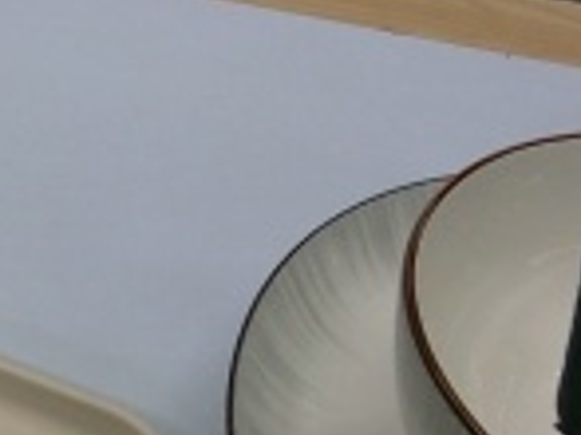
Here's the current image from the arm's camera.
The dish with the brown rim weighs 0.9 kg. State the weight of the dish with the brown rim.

0.9 kg

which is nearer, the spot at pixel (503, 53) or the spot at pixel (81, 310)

spot at pixel (81, 310)

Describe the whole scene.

Two round, pale dishes with dark rims overlap at the lower right on a light blue-grey surface. A strip of light wood crosses the top right, and the rounded corner of a beige object shows at the lower left. A dark object pokes in at the right edge.

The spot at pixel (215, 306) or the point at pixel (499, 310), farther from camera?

spot at pixel (215, 306)

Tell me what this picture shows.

It shows a close view of rimmed, pale dishes on a light blue-grey surface, with parts of other objects at the edges.

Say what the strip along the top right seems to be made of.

It seems to be made of wood.

